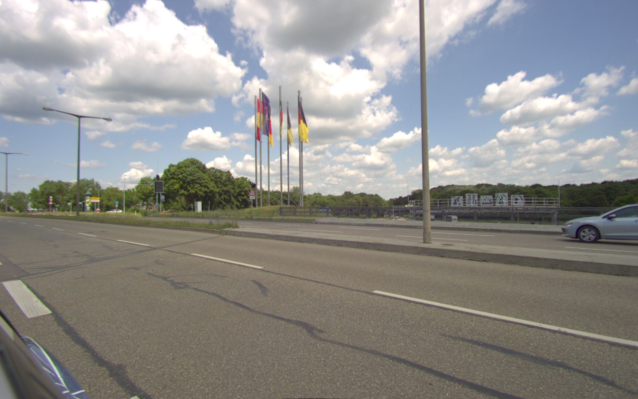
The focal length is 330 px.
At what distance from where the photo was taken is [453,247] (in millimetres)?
7845

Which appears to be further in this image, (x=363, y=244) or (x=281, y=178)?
(x=281, y=178)

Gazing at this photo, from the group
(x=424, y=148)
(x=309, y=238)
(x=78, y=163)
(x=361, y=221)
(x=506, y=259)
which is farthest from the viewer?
(x=78, y=163)

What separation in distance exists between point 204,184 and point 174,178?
609 centimetres

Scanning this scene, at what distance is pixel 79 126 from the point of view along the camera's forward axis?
32649 mm

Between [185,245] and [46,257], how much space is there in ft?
11.9

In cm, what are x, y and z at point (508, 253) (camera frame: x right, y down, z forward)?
(415, 115, 706)

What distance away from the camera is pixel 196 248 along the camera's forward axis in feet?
32.9

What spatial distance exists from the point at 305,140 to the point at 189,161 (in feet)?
109

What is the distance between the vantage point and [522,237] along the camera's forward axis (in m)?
13.8

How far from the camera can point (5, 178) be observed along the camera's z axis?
54.1m

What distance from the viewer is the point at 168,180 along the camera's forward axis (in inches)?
2798

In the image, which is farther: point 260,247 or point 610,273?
point 260,247

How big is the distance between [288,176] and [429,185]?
51481 mm

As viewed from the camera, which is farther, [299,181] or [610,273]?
[299,181]

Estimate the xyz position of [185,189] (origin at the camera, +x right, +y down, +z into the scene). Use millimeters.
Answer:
(-29833, -1926, 76711)

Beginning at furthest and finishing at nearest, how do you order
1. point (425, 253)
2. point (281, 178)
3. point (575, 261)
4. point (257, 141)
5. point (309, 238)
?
point (257, 141), point (281, 178), point (309, 238), point (425, 253), point (575, 261)

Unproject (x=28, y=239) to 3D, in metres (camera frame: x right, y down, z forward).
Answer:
(-12.84, 1.80, 14.91)

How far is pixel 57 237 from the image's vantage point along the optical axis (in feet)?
50.4

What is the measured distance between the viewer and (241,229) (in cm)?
1408

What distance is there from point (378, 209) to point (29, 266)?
78.8 ft

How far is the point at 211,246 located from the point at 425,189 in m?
6.59

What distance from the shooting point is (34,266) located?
768cm
